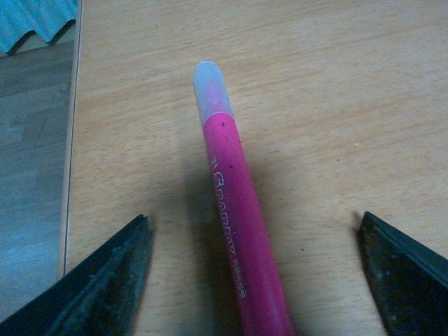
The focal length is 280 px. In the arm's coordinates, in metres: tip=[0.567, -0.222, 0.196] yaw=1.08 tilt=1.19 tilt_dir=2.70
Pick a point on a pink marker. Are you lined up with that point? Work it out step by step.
Pink marker: at (234, 209)
Where the gripper would land if lowered vertically: (248, 230)
Offset right in the image ≈ -0.005 m
Offset up in the image ≈ 0.005 m
Image right, in the arm's axes = (cos(yaw), sin(yaw)) = (cos(1.08), sin(1.08)) = (0.471, 0.882)
Image up, in the arm's axes = (-sin(yaw), cos(yaw)) = (-0.882, 0.471)
Move = offset right * image right + offset up * image up = -0.005 * (0.471, 0.882) + 0.005 * (-0.882, 0.471) = (-0.007, -0.002) m
Goal = tip + move = (0.567, -0.222) + (-0.007, -0.002) = (0.560, -0.224) m
Length of the move = sqrt((-0.007)^2 + (-0.002)^2) = 0.007 m
Lined up (within 0.02 m)? 0.007 < 0.02, so yes
